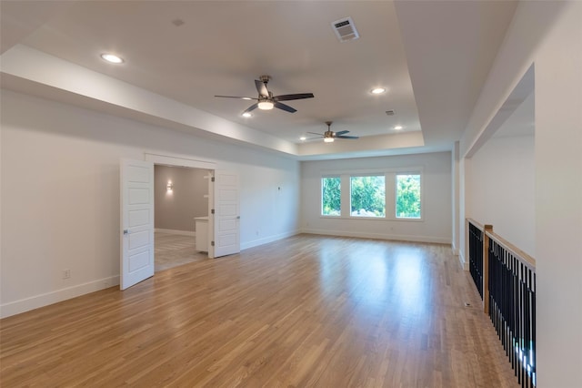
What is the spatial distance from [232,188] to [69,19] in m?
4.47

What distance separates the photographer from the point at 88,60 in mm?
3354

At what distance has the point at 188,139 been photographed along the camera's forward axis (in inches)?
228

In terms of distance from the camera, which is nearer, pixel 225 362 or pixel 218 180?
pixel 225 362

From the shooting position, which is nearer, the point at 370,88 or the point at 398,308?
the point at 398,308

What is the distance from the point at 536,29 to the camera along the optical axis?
4.92 feet

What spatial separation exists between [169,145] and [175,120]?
0.78 metres

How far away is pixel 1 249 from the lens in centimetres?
331

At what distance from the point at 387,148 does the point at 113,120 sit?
6.42m

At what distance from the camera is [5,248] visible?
3.33 m

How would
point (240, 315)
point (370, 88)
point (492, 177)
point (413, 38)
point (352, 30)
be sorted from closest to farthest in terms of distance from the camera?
point (413, 38)
point (352, 30)
point (240, 315)
point (370, 88)
point (492, 177)

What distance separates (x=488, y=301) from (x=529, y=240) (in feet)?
11.1

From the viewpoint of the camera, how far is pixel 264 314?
336cm

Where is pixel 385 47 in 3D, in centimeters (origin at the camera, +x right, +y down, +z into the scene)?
(104, -161, 300)

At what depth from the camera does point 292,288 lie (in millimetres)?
4297

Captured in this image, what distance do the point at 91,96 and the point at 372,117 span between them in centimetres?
496

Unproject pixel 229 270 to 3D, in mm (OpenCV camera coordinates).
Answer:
(-1202, 1487, 5332)

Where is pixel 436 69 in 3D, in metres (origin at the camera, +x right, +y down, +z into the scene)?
(1.43, -1.22, 2.68)

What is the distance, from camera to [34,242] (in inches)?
141

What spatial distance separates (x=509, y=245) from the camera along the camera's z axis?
8.41ft

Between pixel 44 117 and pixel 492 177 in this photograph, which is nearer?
pixel 44 117

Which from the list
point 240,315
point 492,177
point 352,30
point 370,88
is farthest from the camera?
point 492,177

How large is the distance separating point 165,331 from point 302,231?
7655mm
